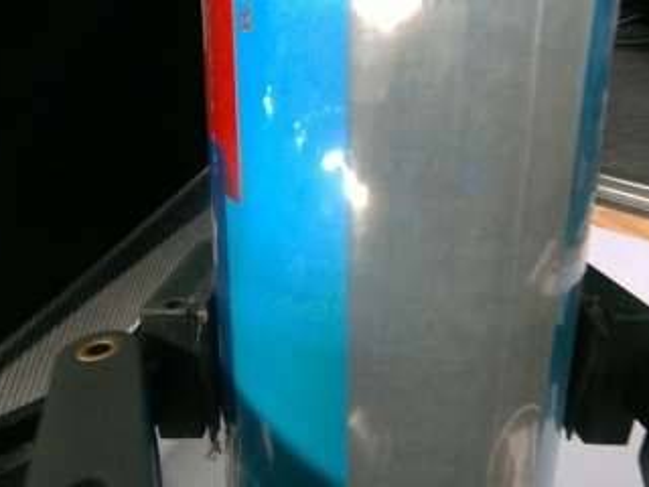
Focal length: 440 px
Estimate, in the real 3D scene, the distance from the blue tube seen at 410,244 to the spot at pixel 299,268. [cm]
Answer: 1.4 cm
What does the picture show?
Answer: It shows a close-up of a glossy, upright cylindrical package with blue, red and grey areas between the dark jaws of a gripper.
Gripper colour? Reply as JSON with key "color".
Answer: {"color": "black"}
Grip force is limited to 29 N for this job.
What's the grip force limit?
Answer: The grip force limit is 29 N.
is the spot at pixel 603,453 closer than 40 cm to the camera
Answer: Yep
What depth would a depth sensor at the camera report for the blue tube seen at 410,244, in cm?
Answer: 4.7 cm
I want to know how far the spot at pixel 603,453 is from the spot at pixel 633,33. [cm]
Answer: 175.9 cm
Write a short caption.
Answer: A shiny blue, red and grey cylinder held between two gripper jaws.
